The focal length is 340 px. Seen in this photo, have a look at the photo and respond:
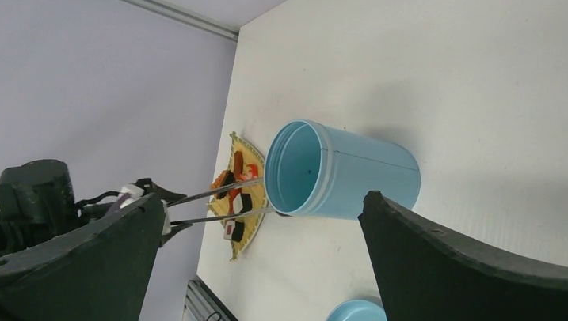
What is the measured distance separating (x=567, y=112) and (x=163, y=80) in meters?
0.814

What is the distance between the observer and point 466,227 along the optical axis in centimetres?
36.2

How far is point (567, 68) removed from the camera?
313mm

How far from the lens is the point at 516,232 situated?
1.068ft

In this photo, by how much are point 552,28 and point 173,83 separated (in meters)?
0.784

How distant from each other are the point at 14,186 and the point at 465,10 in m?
0.541

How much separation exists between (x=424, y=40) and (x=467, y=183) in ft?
0.626

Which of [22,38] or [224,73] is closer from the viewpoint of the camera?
[22,38]

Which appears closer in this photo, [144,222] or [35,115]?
[144,222]

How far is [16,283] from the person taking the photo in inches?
2.30

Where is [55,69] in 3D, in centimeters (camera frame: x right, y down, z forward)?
(-52.3, -20.9, 74.5)

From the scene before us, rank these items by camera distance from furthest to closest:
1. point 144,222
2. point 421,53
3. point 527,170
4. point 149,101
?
1. point 149,101
2. point 421,53
3. point 527,170
4. point 144,222

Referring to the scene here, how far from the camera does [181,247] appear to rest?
3.145ft

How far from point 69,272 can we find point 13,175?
37.6 centimetres

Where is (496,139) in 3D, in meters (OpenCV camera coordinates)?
(0.212, -0.021, 0.352)

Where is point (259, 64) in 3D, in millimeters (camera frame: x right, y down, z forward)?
(-60, -230, 815)

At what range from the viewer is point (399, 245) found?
0.366 ft

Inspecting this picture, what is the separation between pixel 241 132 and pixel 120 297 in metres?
0.746

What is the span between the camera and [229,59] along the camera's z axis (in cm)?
96.7

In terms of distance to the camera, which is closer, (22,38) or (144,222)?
(144,222)

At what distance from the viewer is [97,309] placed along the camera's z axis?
8.8 cm

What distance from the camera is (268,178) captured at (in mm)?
411

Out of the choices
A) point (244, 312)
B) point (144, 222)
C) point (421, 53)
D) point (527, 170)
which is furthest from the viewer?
point (244, 312)
